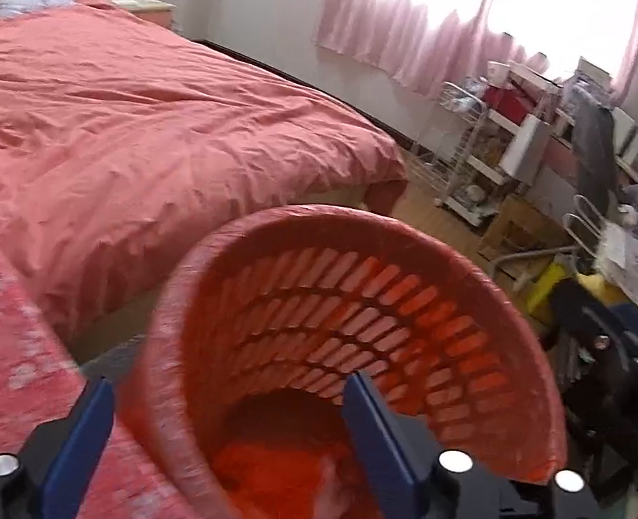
Q1. How much distance separates the camera from the surface at (x=18, y=128)?
A1. About 0.704 m.

Q2. From this vantage point, how far off is the bed @ (x=110, y=128)?
A2. About 0.778 m.

Q3. In this image, which is closer: the surface at (x=328, y=231) or the slightly blurred orange basket @ (x=368, y=306)?
A3. The surface at (x=328, y=231).

Q4. how far away is the slightly blurred orange basket @ (x=368, y=306) from the bed @ (x=110, y=128)
A4. About 0.701 m.

Q5. From this vantage point, how far off is the surface at (x=361, y=171)?
A5. About 1.094 m.

Q6. What's the range from the camera to the surface at (x=99, y=22)?
A6. About 1.430 m.

Q7. Along the viewing direction, how far away is the surface at (x=117, y=52)?
A7. About 1.193 m.

